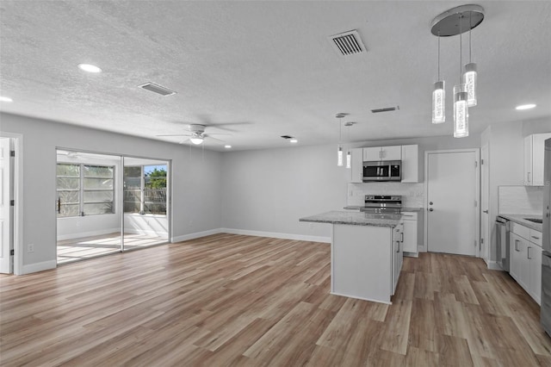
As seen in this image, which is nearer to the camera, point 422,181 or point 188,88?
point 188,88

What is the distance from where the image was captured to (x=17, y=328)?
109 inches

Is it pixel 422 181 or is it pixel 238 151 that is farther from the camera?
pixel 238 151

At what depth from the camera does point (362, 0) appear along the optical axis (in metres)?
1.65

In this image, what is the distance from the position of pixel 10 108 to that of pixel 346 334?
5057 mm

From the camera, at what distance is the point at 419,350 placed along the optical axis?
2.42 metres

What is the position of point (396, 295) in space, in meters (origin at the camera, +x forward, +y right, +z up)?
(3.64, 1.50, -1.39)

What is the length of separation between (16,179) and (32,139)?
0.65m

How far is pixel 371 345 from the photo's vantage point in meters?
2.51

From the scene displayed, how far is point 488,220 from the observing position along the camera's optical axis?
15.9ft

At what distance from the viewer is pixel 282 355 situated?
2357 millimetres

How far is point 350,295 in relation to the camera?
361cm

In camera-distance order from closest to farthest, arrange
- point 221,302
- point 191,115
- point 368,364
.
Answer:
1. point 368,364
2. point 221,302
3. point 191,115

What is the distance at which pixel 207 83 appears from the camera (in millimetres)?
3010

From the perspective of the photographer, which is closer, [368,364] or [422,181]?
[368,364]

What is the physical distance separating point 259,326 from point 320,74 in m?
2.47

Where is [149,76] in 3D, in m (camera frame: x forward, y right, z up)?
(2.82, -1.21, 1.03)

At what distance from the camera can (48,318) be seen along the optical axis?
300 cm

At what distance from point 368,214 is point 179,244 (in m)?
4.53

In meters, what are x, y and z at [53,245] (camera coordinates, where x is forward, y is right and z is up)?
(4.88, -3.67, -1.03)

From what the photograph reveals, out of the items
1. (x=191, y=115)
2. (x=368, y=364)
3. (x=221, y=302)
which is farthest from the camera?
(x=191, y=115)

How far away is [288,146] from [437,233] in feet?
12.9

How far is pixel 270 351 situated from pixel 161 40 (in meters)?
2.55
